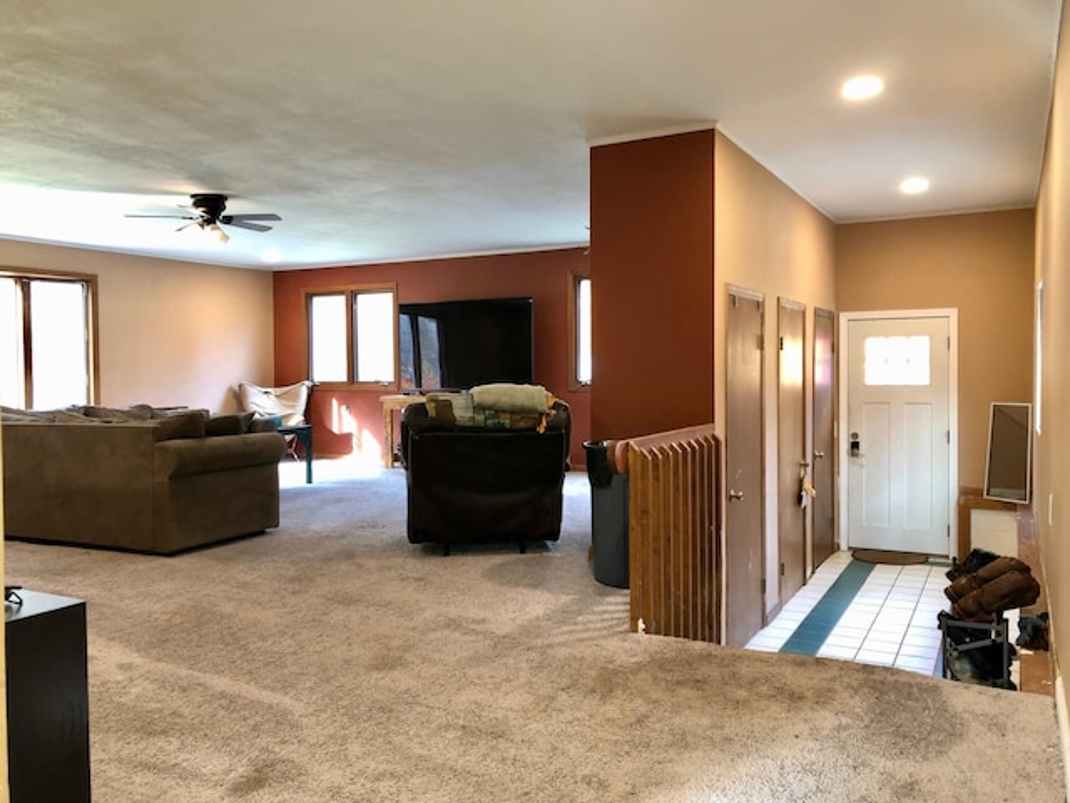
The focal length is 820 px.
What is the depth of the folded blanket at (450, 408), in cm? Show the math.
Opposite edges: (426, 408), (474, 408)
Actual span ≈ 29.4 cm
Apparent span = 474 − 426 = 48 px
Depth = focal length × actual span ÷ apparent span = 820 × 29.4 ÷ 48 = 502.2 cm
